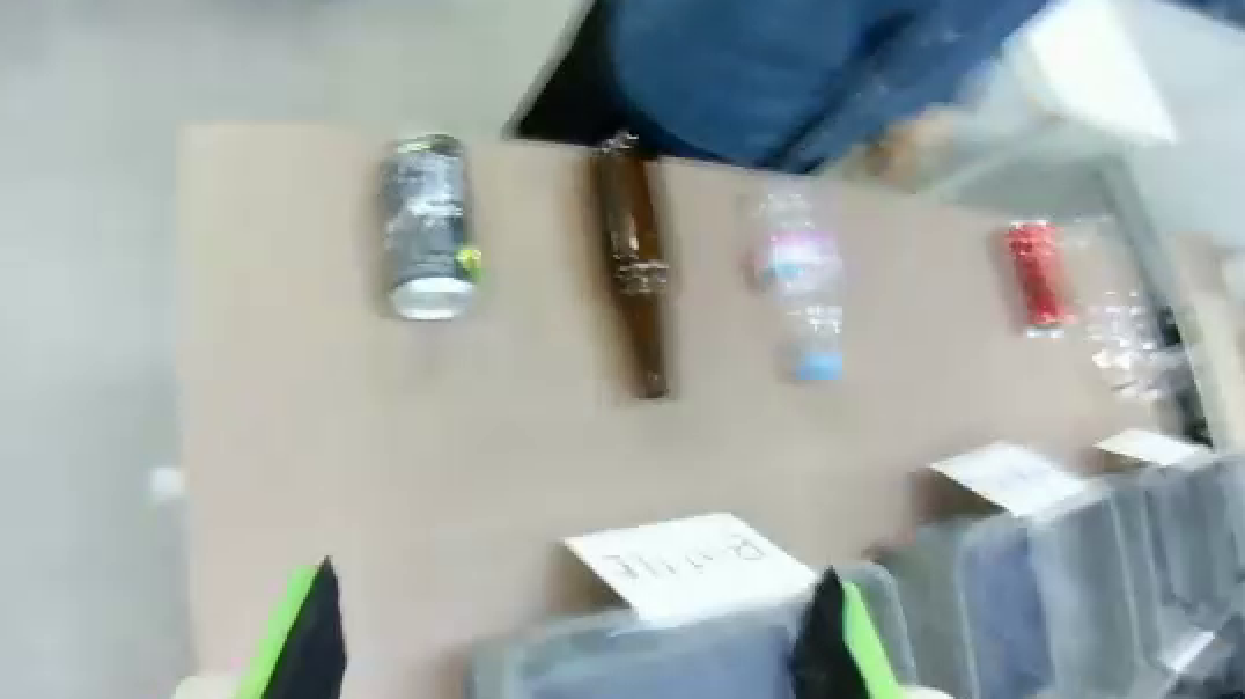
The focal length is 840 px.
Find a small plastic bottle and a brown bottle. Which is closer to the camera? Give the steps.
Small plastic bottle: pixel (797, 276), depth ≈ 64.0 cm
Brown bottle: pixel (635, 267), depth ≈ 56.6 cm
Comparison: 56.6 < 64.0
Closer to the camera: brown bottle
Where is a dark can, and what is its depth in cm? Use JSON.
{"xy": [426, 230], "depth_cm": 50.9}
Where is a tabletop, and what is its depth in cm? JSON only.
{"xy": [348, 452], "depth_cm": 49.7}
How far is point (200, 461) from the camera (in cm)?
46.2
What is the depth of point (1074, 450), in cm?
79.4
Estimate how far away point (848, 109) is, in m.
0.702
